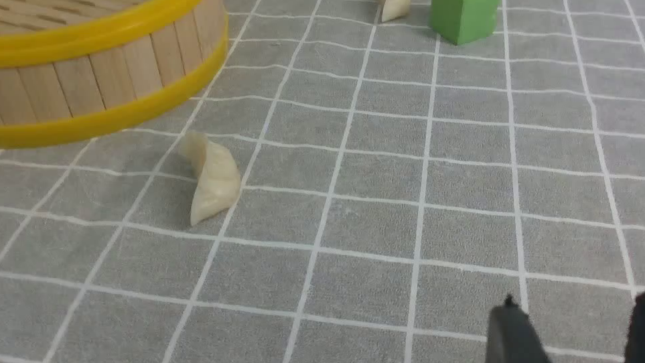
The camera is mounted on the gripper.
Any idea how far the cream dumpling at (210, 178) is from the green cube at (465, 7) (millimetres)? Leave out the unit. 230
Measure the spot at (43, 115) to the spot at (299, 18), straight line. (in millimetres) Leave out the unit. 211
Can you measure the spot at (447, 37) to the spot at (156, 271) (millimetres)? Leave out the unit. 282
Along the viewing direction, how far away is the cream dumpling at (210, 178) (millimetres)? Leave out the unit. 310
